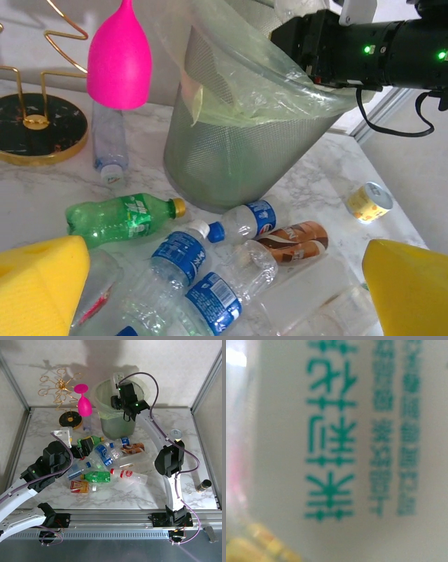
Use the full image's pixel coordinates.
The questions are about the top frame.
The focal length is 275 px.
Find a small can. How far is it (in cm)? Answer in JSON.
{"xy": [369, 201], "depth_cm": 58.4}
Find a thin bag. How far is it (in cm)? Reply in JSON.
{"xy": [245, 84], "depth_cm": 27.3}
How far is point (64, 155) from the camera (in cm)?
43.7
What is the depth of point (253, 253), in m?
0.382
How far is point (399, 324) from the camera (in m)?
0.077
